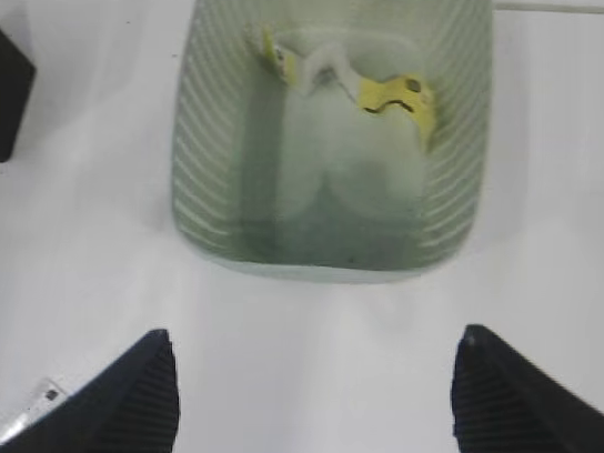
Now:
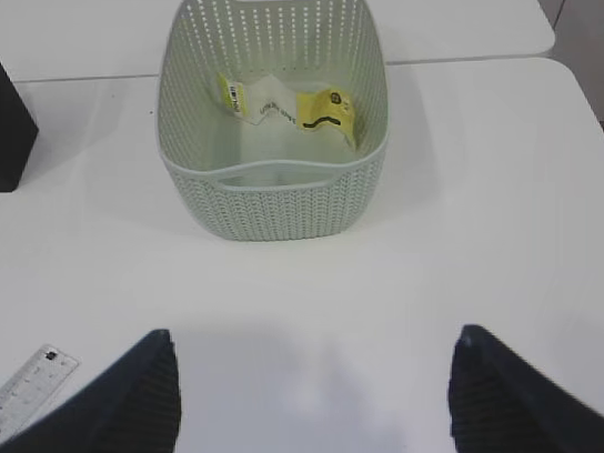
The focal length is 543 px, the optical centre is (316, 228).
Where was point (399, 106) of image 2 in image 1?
[498, 85]
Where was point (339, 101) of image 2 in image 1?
[417, 90]
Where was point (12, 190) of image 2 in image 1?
[4, 160]
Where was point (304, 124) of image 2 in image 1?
[367, 109]
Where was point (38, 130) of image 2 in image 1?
[34, 70]
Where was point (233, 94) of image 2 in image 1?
[280, 58]
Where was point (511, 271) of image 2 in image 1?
[595, 366]
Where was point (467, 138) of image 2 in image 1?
[581, 152]
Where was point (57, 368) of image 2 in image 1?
hidden
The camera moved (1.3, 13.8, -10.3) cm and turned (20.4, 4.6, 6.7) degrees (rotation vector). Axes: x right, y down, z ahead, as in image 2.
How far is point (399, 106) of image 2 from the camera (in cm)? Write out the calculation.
Same point in image 1: (498, 85)
Lens distortion: small
Without the rotation = (498, 85) rotated by (-20.4, -4.6, -6.7) degrees = (439, 266)
Shift in y = 266 - 106 = 160 px
Pixels from centre = 266 - 228 = 38 px
Depth = (focal length × move down - pixels from centre × move ahead) / shift = (543 × 13.8 - 38 × (-10.3)) / 160 = (7493.4 - (-391.4)) / 160 = 7884.8 / 160 = 49.3 cm
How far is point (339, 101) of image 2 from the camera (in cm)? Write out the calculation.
Same point in image 1: (417, 90)
Lens distortion: small
Without the rotation = (417, 90) rotated by (-20.4, -4.6, -6.7) degrees = (365, 279)
Shift in y = 279 - 101 = 178 px
Pixels from centre = 279 - 228 = 51 px
Depth = (focal length × move down - pixels from centre × move ahead) / shift = (543 × 13.8 - 51 × (-10.3)) / 178 = (7493.4 - (-525.3)) / 178 = 8018.7 / 178 = 45.0 cm
